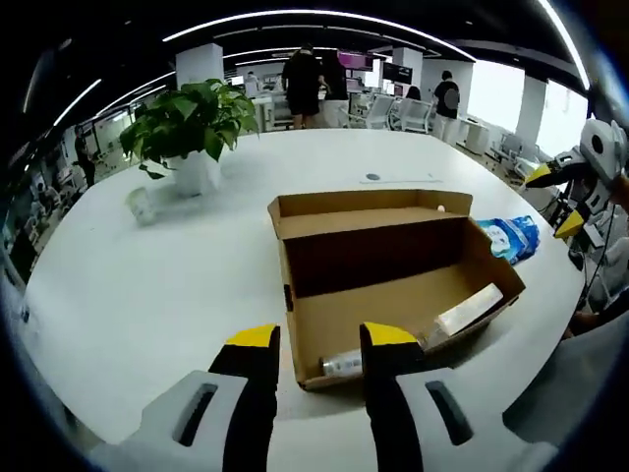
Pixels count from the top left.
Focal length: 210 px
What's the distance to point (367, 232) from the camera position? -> 24.6 centimeters.
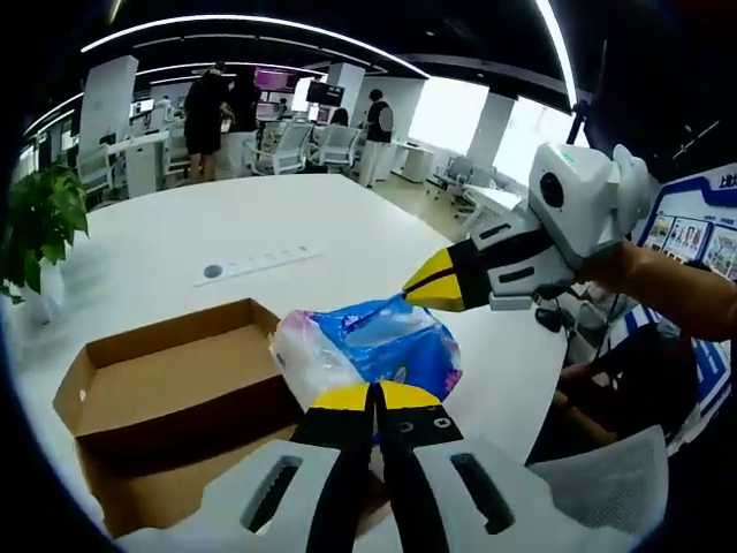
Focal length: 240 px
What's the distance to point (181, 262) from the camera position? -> 38.5 centimeters.
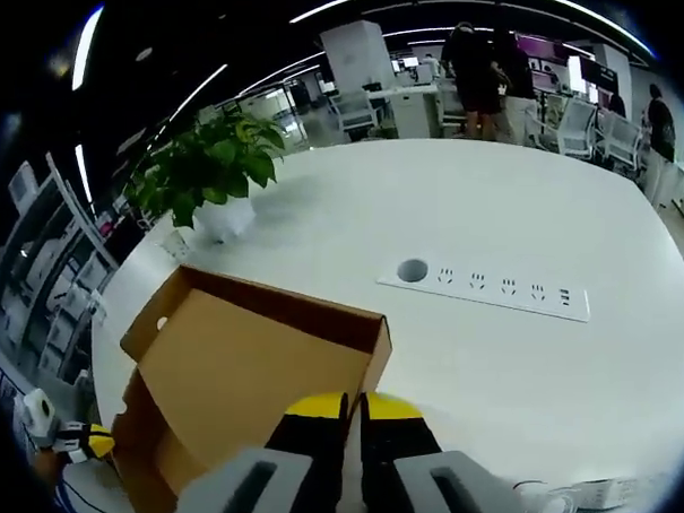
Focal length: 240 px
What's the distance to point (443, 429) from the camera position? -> 16.1 centimeters.
